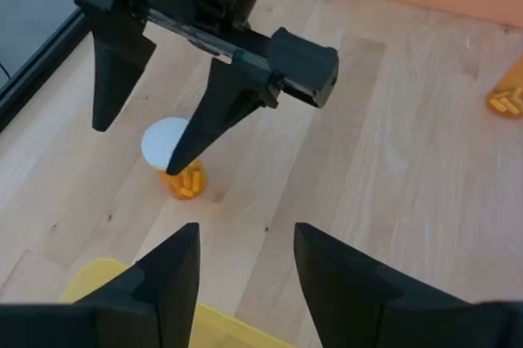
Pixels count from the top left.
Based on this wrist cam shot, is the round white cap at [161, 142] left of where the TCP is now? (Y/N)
Y
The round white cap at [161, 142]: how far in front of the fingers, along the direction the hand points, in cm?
13.8 cm
